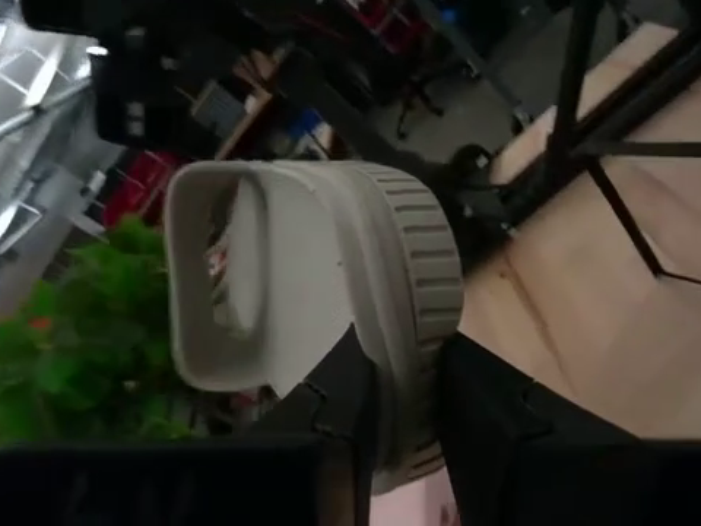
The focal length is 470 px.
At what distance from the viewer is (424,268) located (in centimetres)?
9.5

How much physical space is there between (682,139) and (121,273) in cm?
58.5

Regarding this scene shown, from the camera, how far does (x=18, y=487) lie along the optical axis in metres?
0.035

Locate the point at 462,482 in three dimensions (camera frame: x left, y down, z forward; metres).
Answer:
(-0.019, 0.037, 0.079)

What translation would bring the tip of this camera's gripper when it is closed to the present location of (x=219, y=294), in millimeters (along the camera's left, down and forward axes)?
(62, -8, 74)

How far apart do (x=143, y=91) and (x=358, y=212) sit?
12.41 inches

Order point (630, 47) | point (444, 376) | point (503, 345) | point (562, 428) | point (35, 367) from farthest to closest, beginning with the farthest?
point (630, 47)
point (503, 345)
point (35, 367)
point (444, 376)
point (562, 428)

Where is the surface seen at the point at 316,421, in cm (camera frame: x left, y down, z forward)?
(0.5, 2.1, 6.2)

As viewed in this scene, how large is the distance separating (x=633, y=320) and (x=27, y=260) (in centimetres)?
546.5

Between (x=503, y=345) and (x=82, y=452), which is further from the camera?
(x=503, y=345)

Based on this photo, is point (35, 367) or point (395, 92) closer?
point (35, 367)

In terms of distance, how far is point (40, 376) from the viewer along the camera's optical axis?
1.143ft

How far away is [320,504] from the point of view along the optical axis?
0.036 m

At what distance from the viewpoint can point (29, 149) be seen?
4511 mm

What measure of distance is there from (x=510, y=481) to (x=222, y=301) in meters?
0.142

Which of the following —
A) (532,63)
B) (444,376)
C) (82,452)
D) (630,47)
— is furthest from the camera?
(532,63)

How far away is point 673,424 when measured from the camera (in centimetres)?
35.1

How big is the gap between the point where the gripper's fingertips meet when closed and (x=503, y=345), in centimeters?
47.3

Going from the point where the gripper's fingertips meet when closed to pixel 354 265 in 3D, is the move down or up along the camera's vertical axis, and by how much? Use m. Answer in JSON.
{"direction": "up", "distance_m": 0.020}

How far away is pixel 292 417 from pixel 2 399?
0.394 metres

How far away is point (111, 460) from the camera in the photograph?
0.035 meters

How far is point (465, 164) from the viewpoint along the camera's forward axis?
0.762 m

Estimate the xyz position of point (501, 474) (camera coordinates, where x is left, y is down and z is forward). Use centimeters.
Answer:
(-2.0, 2.8, 6.3)

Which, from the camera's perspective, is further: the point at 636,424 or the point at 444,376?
the point at 636,424

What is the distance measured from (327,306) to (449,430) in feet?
0.230

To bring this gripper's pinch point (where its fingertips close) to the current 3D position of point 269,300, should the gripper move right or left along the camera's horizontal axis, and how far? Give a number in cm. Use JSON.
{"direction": "left", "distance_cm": 4.1}

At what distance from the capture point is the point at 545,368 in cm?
47.9
